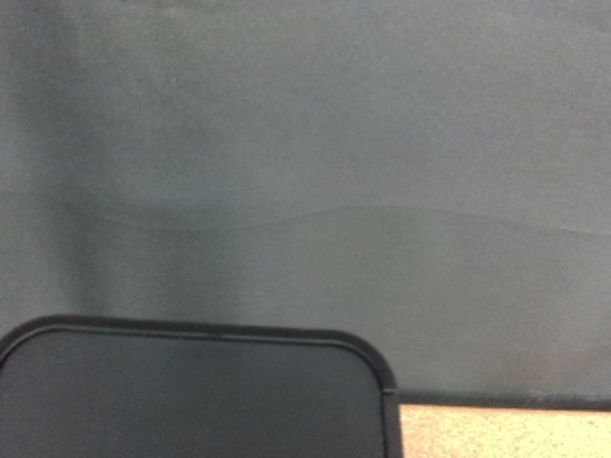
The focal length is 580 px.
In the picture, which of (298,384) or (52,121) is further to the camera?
(52,121)

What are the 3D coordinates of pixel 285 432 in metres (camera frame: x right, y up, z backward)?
(-0.008, -0.057, -0.164)

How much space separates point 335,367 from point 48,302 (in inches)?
11.60

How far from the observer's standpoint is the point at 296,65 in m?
0.278

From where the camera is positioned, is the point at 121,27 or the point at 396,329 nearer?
the point at 121,27

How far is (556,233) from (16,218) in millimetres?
334

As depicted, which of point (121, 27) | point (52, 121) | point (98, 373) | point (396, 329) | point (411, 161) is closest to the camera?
point (98, 373)

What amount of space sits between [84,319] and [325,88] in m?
0.167

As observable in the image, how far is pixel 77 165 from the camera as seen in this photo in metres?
0.315

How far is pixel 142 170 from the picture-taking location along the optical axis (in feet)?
1.023

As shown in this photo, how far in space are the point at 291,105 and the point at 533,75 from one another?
0.125 m

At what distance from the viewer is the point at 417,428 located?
475 millimetres

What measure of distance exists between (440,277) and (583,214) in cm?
10.0

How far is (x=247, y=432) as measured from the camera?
163 millimetres

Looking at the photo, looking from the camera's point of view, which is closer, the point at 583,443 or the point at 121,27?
the point at 121,27

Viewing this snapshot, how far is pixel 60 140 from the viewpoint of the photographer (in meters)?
0.304

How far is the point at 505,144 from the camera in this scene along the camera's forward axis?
0.330 meters

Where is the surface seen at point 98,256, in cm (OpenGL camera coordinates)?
(-13.4, -1.8, -36.5)

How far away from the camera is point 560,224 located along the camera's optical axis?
370 millimetres

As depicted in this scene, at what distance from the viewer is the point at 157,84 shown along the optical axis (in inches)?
10.82

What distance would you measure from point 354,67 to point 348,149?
2.01 inches

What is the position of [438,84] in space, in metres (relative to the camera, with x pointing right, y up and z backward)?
(0.064, 0.074, -0.303)

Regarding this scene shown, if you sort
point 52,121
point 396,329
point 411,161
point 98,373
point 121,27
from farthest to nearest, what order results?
point 396,329 → point 411,161 → point 52,121 → point 121,27 → point 98,373
